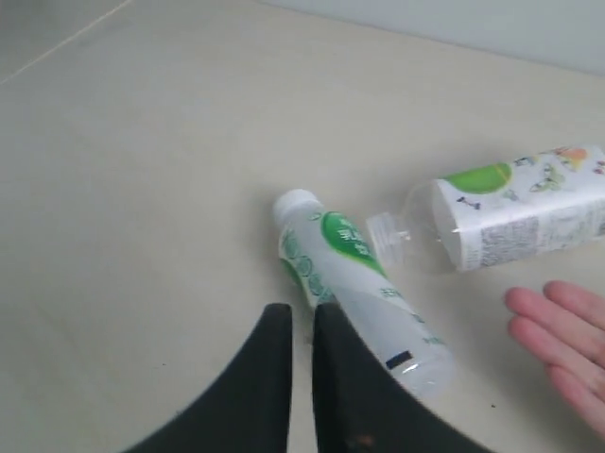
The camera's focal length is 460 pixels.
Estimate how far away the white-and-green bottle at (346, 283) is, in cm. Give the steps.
Physical size ≈ 18.4 cm
Edge pixels: (281, 196), (428, 393)
Size in the image = √((428 − 281)² + (393 − 196)²) = 246 px
Depth = focal length × physical size / size in the image = 460 × 18.4 / 246 = 34.4 cm
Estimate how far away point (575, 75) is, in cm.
48.4
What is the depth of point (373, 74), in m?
0.559
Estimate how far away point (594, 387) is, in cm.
23.2
